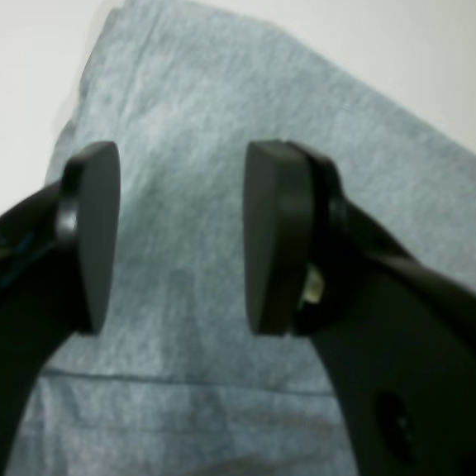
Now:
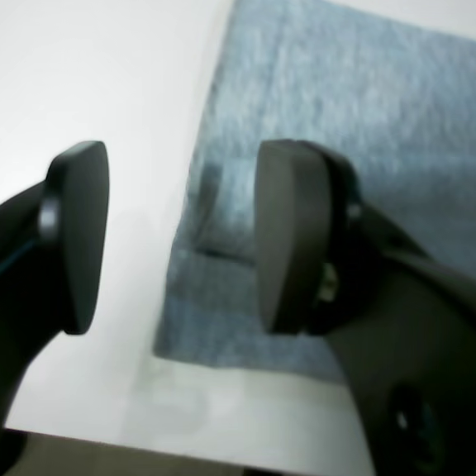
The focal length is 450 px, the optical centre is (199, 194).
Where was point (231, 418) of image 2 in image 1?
out of view
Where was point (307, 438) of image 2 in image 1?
out of view
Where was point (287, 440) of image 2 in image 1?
out of view
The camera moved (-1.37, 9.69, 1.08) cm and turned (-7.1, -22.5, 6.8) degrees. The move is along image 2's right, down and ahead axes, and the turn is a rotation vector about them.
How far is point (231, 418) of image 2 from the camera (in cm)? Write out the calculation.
Match in image 1: out of view, so can't triangulate
Depth ~ 19.5 cm
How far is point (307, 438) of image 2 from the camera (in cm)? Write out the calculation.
Match in image 1: out of view, so can't triangulate
Depth ~ 19.4 cm
